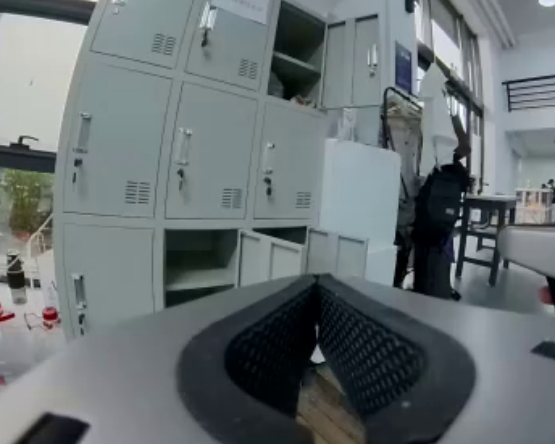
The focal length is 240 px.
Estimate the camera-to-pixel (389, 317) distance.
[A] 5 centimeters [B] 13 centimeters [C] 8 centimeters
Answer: C
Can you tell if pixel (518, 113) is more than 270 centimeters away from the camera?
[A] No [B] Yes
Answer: B
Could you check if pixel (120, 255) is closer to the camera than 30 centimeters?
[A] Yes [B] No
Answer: B
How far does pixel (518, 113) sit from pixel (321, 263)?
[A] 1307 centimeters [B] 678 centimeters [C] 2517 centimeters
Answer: B
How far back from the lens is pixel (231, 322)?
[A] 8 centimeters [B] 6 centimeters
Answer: A
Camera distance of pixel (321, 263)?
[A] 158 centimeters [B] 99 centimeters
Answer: B
